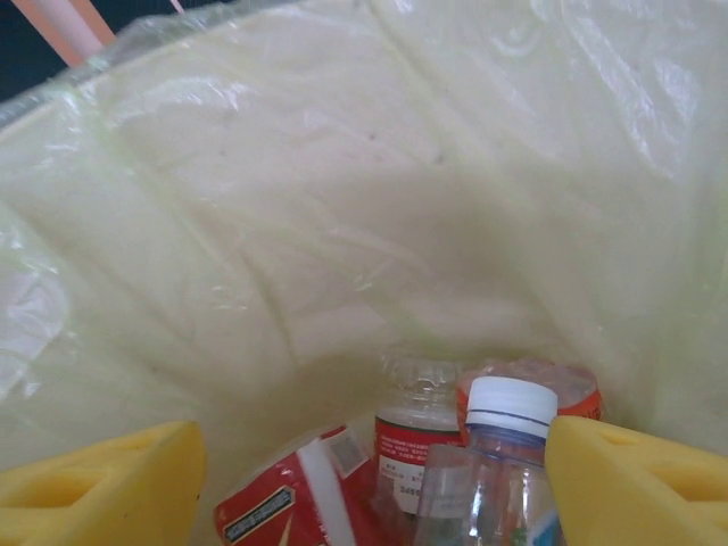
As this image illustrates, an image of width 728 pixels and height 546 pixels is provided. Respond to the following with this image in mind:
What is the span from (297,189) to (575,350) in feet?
0.437

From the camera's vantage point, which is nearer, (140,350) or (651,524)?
(651,524)

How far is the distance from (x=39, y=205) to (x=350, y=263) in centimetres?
11.2

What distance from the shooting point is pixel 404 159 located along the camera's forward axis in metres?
0.147

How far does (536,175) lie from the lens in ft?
0.443

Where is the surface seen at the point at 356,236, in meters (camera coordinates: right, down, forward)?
(-0.003, -0.017, 0.180)

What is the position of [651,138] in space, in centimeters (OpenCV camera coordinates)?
(7.0, -3.4, 10.9)

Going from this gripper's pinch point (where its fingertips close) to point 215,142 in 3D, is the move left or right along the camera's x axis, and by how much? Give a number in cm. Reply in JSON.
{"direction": "left", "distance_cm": 4.6}

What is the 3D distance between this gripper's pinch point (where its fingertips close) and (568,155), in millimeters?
94

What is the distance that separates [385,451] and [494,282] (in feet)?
0.375

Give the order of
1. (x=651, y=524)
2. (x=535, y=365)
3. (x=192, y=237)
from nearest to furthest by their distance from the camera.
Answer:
(x=651, y=524) < (x=192, y=237) < (x=535, y=365)

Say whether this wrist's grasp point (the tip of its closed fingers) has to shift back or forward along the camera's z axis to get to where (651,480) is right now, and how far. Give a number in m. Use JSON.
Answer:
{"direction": "back", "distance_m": 0.029}

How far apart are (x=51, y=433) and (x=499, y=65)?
0.577ft

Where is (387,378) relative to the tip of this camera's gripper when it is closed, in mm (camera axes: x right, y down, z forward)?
(12, 24, 167)

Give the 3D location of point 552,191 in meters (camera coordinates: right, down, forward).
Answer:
(0.058, -0.026, 0.137)

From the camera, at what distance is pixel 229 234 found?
0.541 ft

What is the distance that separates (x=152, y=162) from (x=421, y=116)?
8.0 cm

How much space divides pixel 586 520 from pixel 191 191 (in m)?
0.135

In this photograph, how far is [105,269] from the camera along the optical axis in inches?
5.70

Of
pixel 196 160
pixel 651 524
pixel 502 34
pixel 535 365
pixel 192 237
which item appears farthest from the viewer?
pixel 535 365

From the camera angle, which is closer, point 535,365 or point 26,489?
point 26,489

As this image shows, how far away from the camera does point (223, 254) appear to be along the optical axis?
0.171 m

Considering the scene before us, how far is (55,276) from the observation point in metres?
0.135

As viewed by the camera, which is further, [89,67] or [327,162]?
[327,162]

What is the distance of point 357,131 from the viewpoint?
0.454 feet

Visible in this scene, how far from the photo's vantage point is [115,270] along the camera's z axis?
14.8 cm

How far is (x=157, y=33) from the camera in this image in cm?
11.0
